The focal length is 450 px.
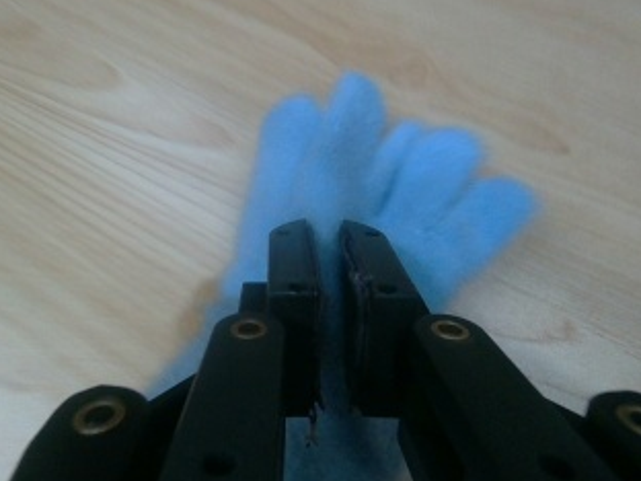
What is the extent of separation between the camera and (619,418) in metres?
0.06

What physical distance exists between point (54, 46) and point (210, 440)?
0.17 metres

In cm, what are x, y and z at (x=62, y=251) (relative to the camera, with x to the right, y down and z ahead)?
(-7.8, 0.3, 12.8)

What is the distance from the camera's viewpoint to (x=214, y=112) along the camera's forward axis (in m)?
0.15

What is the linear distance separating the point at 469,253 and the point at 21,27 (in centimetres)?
17.8

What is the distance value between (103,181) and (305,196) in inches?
2.69

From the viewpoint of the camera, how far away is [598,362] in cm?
13.0

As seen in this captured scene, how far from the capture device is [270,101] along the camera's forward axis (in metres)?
0.15

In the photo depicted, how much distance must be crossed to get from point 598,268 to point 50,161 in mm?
175

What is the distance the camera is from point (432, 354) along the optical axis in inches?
2.65

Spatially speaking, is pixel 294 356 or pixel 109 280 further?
pixel 109 280

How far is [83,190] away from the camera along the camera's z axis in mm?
136

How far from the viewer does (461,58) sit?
0.17 meters

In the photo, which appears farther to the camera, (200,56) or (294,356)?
(200,56)

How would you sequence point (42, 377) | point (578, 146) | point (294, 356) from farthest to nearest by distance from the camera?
point (578, 146) → point (42, 377) → point (294, 356)

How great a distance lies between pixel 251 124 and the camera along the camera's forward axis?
0.15 m

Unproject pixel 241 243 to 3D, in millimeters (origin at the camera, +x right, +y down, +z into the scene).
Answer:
(-23, 1, 127)

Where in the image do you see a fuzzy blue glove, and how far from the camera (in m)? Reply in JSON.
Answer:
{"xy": [399, 188], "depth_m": 0.125}
